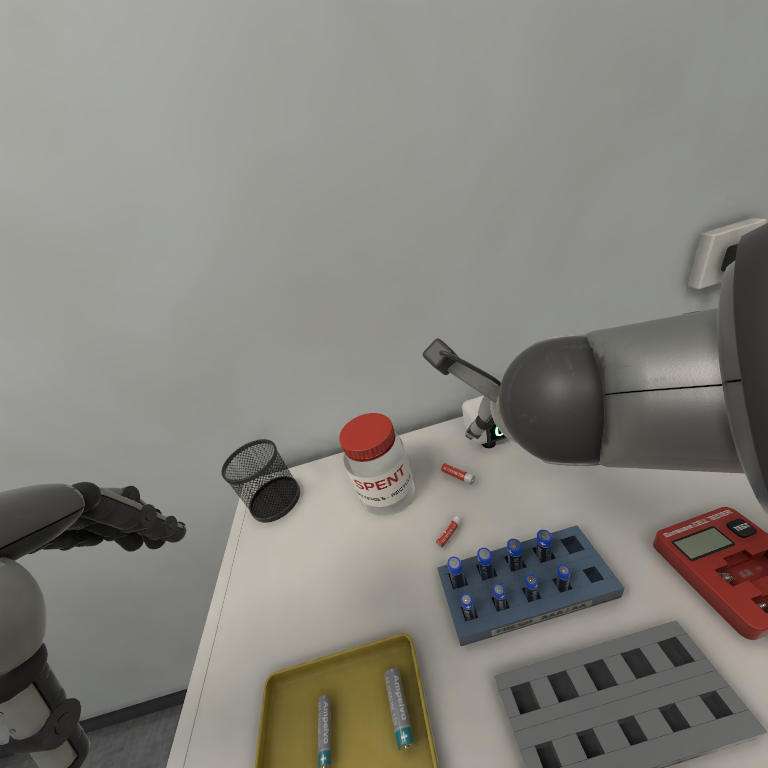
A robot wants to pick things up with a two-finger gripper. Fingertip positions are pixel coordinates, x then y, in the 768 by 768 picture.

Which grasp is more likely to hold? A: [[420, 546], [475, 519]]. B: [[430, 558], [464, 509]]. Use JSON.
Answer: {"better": "B", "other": "slips"}

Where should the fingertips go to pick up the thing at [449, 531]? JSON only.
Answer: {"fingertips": [[439, 526], [460, 540]]}

